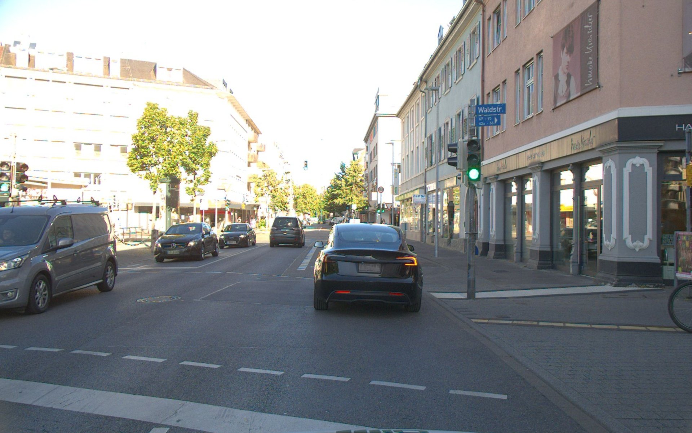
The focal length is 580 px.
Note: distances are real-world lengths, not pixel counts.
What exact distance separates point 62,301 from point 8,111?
61438 mm

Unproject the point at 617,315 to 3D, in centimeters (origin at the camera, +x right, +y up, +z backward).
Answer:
(431, -158, -946)

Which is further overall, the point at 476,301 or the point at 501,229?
the point at 501,229

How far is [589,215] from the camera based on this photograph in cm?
1624

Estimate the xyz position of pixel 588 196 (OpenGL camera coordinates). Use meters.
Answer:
(7.64, 0.49, -18.81)

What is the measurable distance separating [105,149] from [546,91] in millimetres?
58621

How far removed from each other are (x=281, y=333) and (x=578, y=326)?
14.4ft

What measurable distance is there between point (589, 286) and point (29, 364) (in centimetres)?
1143

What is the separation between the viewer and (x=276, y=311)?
997cm

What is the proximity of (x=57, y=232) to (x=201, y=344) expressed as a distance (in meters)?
5.19

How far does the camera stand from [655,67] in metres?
13.4

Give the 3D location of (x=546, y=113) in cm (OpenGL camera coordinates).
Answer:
(613, 297, -1827)

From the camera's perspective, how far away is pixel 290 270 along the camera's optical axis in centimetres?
1831

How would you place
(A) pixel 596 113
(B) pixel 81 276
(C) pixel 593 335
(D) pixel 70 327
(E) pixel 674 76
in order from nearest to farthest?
(C) pixel 593 335 → (D) pixel 70 327 → (B) pixel 81 276 → (E) pixel 674 76 → (A) pixel 596 113

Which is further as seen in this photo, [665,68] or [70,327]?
[665,68]

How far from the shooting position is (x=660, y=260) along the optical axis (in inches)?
522

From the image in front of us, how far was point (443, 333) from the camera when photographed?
797 centimetres

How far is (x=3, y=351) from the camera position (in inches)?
279

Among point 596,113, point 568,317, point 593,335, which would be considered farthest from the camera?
point 596,113

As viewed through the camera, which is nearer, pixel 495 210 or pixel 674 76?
pixel 674 76

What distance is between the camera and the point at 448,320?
9.22 m

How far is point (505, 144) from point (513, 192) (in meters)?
1.83

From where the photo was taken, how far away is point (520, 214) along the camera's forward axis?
21.4 metres
